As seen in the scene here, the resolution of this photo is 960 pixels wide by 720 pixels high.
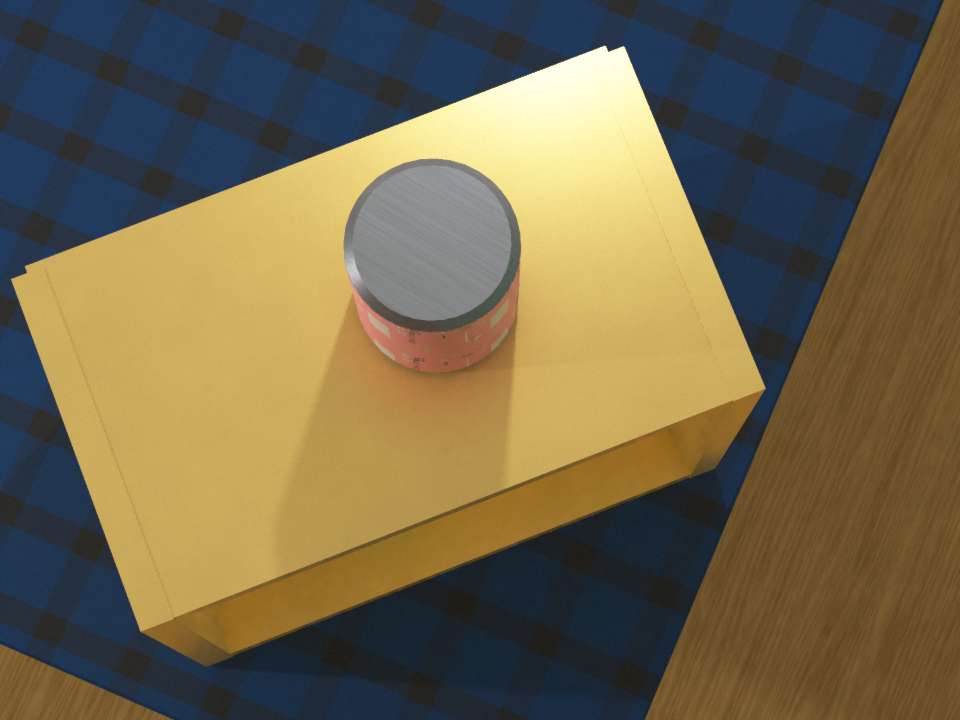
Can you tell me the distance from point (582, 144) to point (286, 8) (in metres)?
0.354

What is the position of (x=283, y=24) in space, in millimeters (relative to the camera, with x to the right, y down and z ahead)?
(-112, -192, 1524)

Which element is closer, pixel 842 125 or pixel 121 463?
pixel 121 463

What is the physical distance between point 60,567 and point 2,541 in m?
0.036

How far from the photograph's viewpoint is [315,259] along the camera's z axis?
121.7cm

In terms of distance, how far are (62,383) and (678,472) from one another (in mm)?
396

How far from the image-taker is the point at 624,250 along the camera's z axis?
3.991 feet

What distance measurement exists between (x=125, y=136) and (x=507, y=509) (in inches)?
12.03

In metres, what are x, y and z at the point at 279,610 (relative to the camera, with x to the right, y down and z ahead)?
(-0.109, 0.137, 1.451)

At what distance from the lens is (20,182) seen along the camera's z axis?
150.9cm

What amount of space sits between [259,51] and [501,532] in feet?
1.018

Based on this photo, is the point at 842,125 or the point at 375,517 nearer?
the point at 375,517

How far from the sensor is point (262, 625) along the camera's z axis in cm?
145.0

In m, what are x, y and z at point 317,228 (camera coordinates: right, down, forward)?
(-0.074, -0.060, 1.219)

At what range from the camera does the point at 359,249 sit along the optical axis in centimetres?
110.5

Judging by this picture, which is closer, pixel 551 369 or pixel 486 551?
pixel 551 369

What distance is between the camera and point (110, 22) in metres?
1.524

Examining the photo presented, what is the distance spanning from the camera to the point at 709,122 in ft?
4.963

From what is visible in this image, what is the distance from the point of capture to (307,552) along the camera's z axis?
3.916 feet

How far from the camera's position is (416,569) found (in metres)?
1.454

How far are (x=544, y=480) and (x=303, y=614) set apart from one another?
0.151 m
